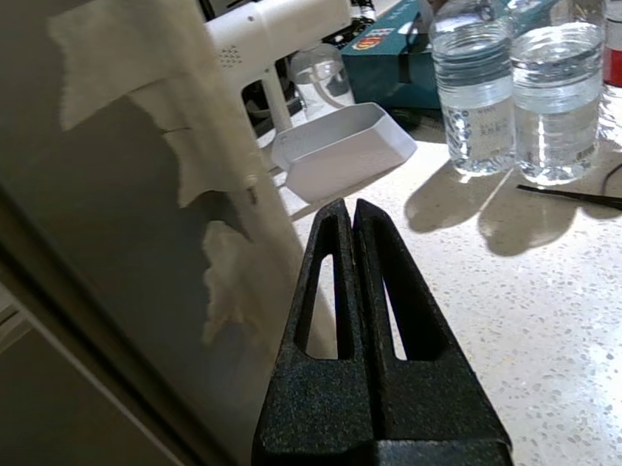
A straight line from the speckled bench near (575, 317) to the spot at (280, 118) would be 17.2 inches long.
A string stretched from the spot at (576, 53) to the spot at (336, 130) would measure 11.8 inches.
Of the speckled bench near (575, 317) and the spot at (330, 122), the one farther from the camera is the spot at (330, 122).
The z-distance from the camera to the spot at (336, 130) is 24.4 inches.
In this image, the depth of the spot at (316, 23) is roughly 23.9 inches.
The 3D distance between the spot at (316, 23) and the spot at (313, 50) comes to 1.7 inches.
